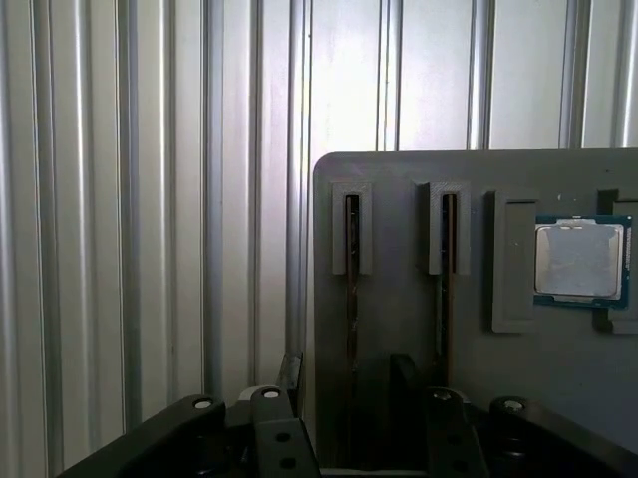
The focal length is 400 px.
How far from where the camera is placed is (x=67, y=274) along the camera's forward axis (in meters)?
0.184

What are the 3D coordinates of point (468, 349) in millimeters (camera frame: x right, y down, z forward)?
(64, 46, 169)

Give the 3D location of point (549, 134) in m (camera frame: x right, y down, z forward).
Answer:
(0.098, -0.046, 0.166)

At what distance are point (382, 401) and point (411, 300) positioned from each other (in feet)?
0.155

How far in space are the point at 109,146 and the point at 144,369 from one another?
0.105 metres

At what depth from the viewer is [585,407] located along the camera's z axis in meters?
0.168

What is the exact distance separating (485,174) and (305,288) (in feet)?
0.299

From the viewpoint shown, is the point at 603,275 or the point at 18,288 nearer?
the point at 603,275

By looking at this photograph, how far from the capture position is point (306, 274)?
0.177m

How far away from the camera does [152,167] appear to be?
0.178 metres

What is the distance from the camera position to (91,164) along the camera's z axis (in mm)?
179

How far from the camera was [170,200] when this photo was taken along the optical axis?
178 millimetres

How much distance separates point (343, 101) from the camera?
0.171 meters

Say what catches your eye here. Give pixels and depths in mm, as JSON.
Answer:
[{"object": "grey holder plate", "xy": [399, 329], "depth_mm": 170}, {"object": "processor chip", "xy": [581, 261], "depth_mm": 155}]

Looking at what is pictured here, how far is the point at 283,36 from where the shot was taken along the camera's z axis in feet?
0.562

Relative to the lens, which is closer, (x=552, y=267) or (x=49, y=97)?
(x=552, y=267)

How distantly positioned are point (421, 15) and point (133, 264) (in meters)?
0.169
